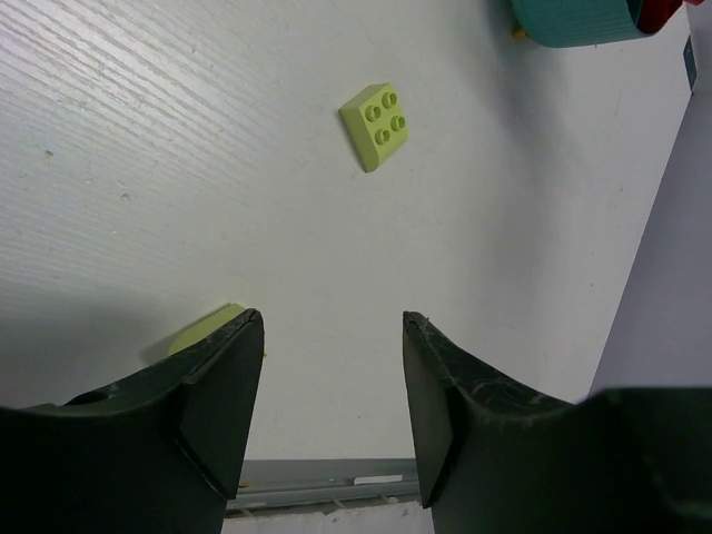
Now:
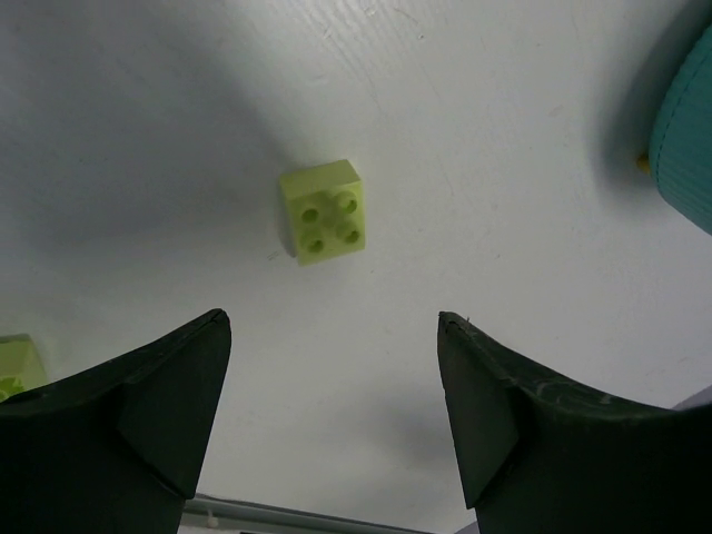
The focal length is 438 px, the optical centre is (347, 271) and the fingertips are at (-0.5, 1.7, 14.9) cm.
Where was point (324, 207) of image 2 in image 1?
[381, 103]
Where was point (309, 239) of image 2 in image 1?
[381, 132]
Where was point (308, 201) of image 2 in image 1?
[372, 103]
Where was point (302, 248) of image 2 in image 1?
[377, 144]
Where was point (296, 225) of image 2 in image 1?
[370, 124]
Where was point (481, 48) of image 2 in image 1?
out of view
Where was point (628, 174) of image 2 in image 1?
[513, 46]
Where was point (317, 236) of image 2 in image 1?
[384, 127]
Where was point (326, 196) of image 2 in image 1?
[379, 96]
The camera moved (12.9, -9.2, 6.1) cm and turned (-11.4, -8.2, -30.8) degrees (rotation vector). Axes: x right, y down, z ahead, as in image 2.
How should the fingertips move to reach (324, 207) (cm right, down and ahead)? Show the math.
In image 1: (381, 103)
Lens distortion: small
Corrected for the turn = (381, 103) rotated by (11.4, 8.2, 30.8) degrees = (567, 55)
Disparity in x = 567 - 324 = 243 px
Pixels from centre = 567 - 347 = 220 px
Depth = (focal length * move right - pixels from centre * move ahead) / disparity = (438 * 12.9 - 220 * 6.1) / 243 = (5650.2 - 1342) / 243 = 4308.2 / 243 = 17.7 cm
Right of the camera = (x - centre x) * depth / focal length = (324 - 347) * 17.7 / 438 = -0.9 cm
Down from the camera = (y - centre y) * depth / focal length = (207 - 271) * 17.7 / 438 = -2.6 cm
Offset = (right, down, depth) - fingertips = (-0.9, -2.6, 17.7) - (-0.5, 1.7, 14.9) = (-0.4, -4.3, 2.8) cm
Between the fingers? no
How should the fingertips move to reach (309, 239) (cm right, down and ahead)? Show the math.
In image 1: (381, 132)
Lens distortion: small
Corrected for the turn = (381, 132) rotated by (11.4, 8.2, 30.8) degrees = (548, 86)
Disparity in x = 548 - 309 = 239 px
Pixels from centre = 548 - 347 = 201 px
Depth = (focal length * move right - pixels from centre * move ahead) / disparity = (438 * 12.9 - 201 * 6.1) / 239 = (5650.2 - 1226.1) / 239 = 4424.1 / 239 = 18.5 cm
Right of the camera = (x - centre x) * depth / focal length = (309 - 347) * 18.5 / 438 = -1.6 cm
Down from the camera = (y - centre y) * depth / focal length = (239 - 271) * 18.5 / 438 = -1.4 cm
Offset = (right, down, depth) - fingertips = (-1.6, -1.4, 18.5) - (-0.5, 1.7, 14.9) = (-1.1, -3.1, 3.6) cm
Between the fingers? no
